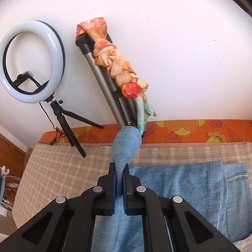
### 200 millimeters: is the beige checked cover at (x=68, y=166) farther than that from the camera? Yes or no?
Yes.

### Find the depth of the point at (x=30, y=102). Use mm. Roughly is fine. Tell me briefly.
Around 266 millimeters.

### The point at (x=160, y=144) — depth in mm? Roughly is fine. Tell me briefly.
The point at (x=160, y=144) sits about 316 millimeters away.

